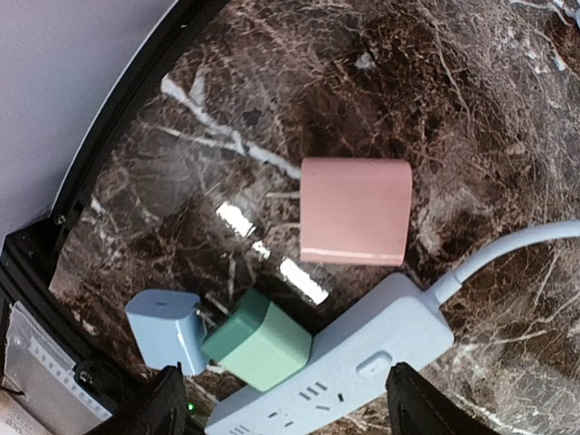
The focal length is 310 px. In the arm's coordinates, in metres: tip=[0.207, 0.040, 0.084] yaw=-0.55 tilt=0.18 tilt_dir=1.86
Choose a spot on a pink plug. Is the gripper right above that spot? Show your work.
Pink plug: pixel (354, 211)
Spot straight below the gripper: (306, 284)
Error right in the image ~ 0.020 m
Error up in the image ~ 0.048 m
Image right, in the arm's axes = (cos(yaw), sin(yaw)) = (cos(-0.55), sin(-0.55)) = (0.853, -0.523)
Image up, in the arm's axes = (-sin(yaw), cos(yaw)) = (0.523, 0.853)
Move = error right * image right + error up * image up = 0.020 * (0.853, -0.523) + 0.048 * (0.523, 0.853) = (0.042, 0.030) m
Target = tip + move = (0.207, 0.040) + (0.042, 0.030) = (0.249, 0.070) m
Length of the move = sqrt(0.042**2 + 0.030**2) = 0.052 m
Lined up (within 0.02 m)? 0.052 >= 0.02, so no
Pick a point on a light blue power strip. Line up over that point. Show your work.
Light blue power strip: pixel (349, 363)
Spot straight below the gripper: (306, 284)
Error right in the image ~ 0.023 m
Error up in the image ~ -0.028 m
Image right, in the arm's axes = (cos(yaw), sin(yaw)) = (cos(-0.55), sin(-0.55)) = (0.853, -0.523)
Image up, in the arm's axes = (-sin(yaw), cos(yaw)) = (0.523, 0.853)
Move = error right * image right + error up * image up = 0.023 * (0.853, -0.523) + (-0.028) * (0.523, 0.853) = (0.005, -0.036) m
Target = tip + move = (0.207, 0.040) + (0.005, -0.036) = (0.212, 0.004) m
Length of the move = sqrt(0.005**2 + (-0.036)**2) = 0.036 m
Lined up before moving (within 0.02 m)? 0.036 >= 0.02, so no
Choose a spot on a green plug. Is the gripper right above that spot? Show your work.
Green plug: pixel (258, 340)
Spot straight below the gripper: (306, 284)
Error right in the image ~ -0.020 m
Error up in the image ~ -0.017 m
Image right, in the arm's axes = (cos(yaw), sin(yaw)) = (cos(-0.55), sin(-0.55)) = (0.853, -0.523)
Image up, in the arm's axes = (-sin(yaw), cos(yaw)) = (0.523, 0.853)
Move = error right * image right + error up * image up = -0.020 * (0.853, -0.523) + (-0.017) * (0.523, 0.853) = (-0.026, -0.004) m
Target = tip + move = (0.207, 0.040) + (-0.026, -0.004) = (0.181, 0.036) m
Length of the move = sqrt((-0.026)**2 + (-0.004)**2) = 0.026 m
Lined up (within 0.02 m)? 0.026 >= 0.02, so no
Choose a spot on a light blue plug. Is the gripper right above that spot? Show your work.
Light blue plug: pixel (165, 331)
Spot straight below the gripper: (306, 284)
Error right in the image ~ -0.071 m
Error up in the image ~ -0.020 m
Image right, in the arm's axes = (cos(yaw), sin(yaw)) = (cos(-0.55), sin(-0.55)) = (0.853, -0.523)
Image up, in the arm's axes = (-sin(yaw), cos(yaw)) = (0.523, 0.853)
Move = error right * image right + error up * image up = -0.071 * (0.853, -0.523) + (-0.020) * (0.523, 0.853) = (-0.071, 0.020) m
Target = tip + move = (0.207, 0.040) + (-0.071, 0.020) = (0.136, 0.060) m
Length of the move = sqrt((-0.071)**2 + 0.020**2) = 0.074 m
Lined up (within 0.02 m)? 0.074 >= 0.02, so no
